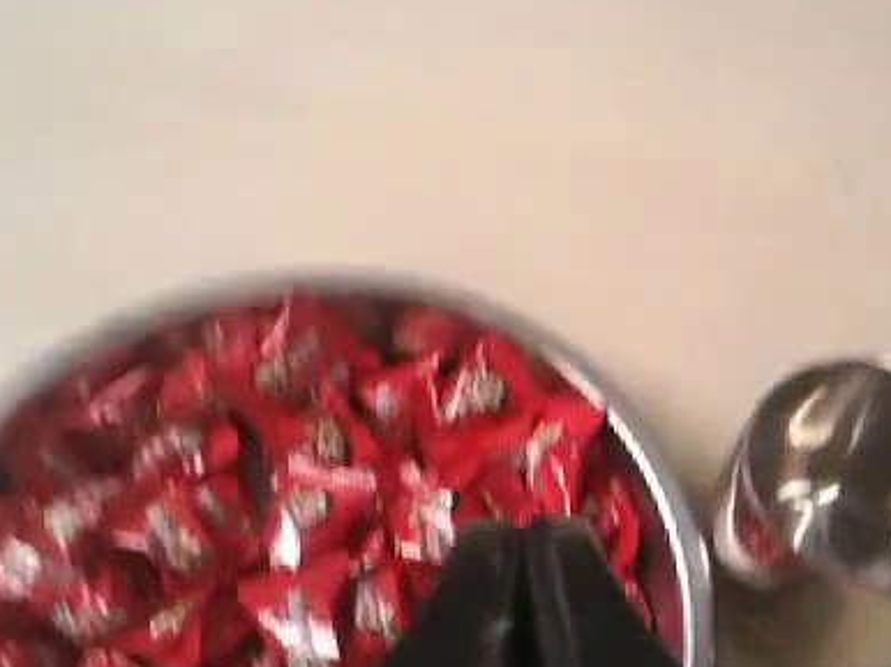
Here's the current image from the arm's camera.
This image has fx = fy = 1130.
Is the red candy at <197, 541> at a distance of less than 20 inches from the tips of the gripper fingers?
yes
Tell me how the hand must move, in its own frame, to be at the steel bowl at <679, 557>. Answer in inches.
right: 1.7 inches, down: 4.1 inches and forward: 6.5 inches
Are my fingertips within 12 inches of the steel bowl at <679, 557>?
yes
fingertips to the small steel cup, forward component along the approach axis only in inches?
7.2 inches
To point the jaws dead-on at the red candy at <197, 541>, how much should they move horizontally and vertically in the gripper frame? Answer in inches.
left: 3.7 inches and down: 4.3 inches
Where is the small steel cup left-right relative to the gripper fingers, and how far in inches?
right: 3.9 inches
